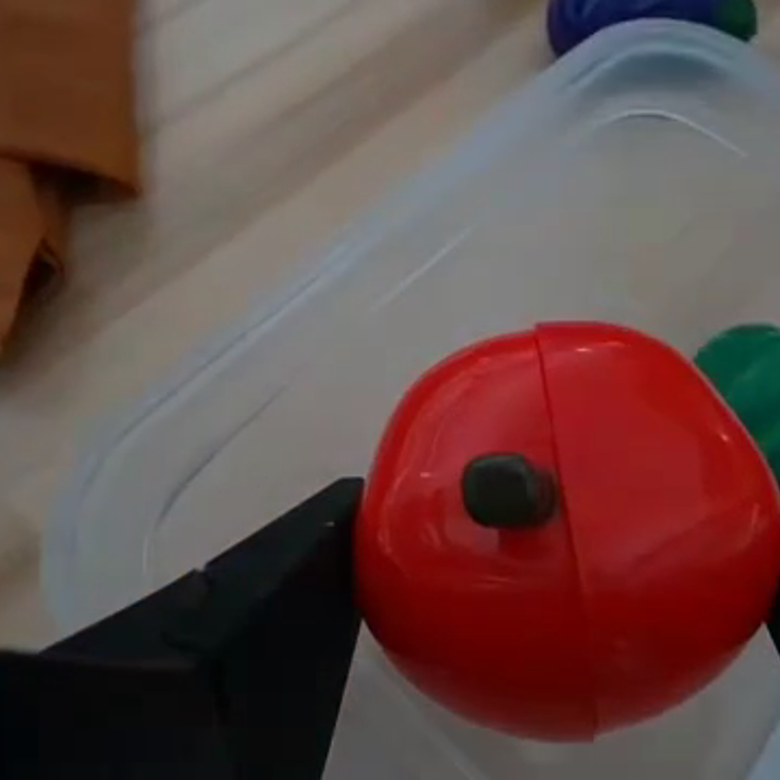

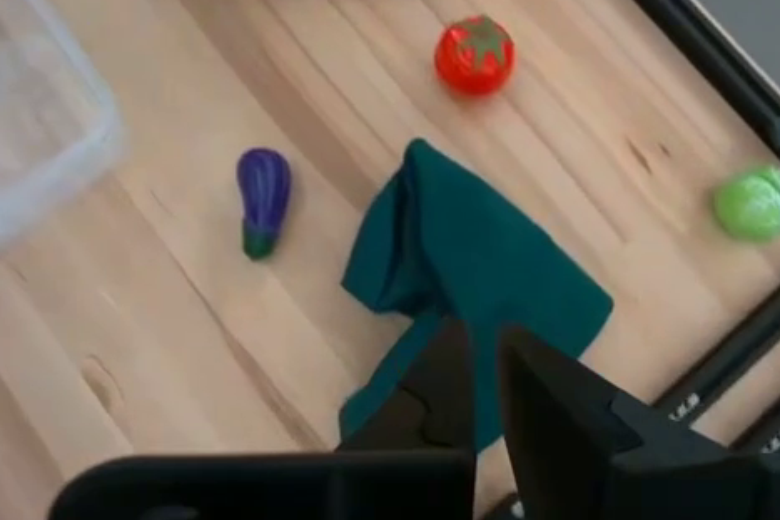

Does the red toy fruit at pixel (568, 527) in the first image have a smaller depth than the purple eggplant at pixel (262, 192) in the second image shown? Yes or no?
yes
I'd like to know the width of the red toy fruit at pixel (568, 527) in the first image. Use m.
0.052
